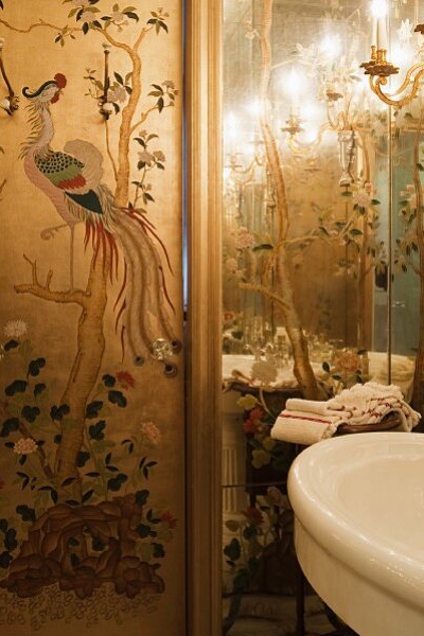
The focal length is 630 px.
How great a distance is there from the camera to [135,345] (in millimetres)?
2016

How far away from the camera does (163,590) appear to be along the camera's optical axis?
2086 millimetres

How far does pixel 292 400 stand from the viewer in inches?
70.4

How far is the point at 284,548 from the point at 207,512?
0.93 ft

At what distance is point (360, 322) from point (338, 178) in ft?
1.50

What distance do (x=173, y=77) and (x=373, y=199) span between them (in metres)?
0.74

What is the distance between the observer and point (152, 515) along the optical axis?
6.77ft

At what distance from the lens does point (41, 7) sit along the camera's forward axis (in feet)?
6.16

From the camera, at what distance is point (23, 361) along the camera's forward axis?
6.42 feet

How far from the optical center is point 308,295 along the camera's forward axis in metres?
1.97

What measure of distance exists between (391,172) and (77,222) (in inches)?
38.6

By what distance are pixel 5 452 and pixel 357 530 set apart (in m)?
1.32

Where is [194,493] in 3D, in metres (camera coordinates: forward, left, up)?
(1.97, 0.05, -0.53)

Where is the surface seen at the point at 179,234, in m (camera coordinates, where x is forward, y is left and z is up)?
(2.01, 0.10, 0.27)

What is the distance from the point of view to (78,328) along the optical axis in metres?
1.98

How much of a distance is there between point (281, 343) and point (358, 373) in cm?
27

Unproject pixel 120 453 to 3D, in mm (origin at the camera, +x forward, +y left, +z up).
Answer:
(2034, 291, -426)

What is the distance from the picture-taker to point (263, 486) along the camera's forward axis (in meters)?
2.02
